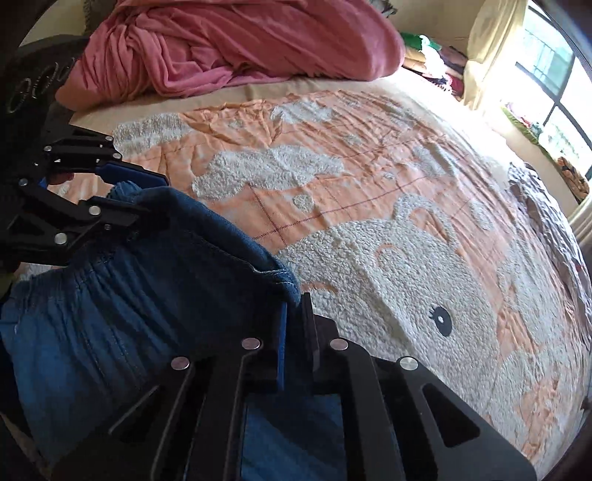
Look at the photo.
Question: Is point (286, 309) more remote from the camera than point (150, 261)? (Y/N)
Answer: N

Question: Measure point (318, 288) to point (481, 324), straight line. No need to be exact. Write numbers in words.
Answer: nineteen centimetres

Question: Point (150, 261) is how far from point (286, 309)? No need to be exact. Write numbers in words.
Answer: ten centimetres

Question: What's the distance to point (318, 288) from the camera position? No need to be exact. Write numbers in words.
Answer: seventeen centimetres

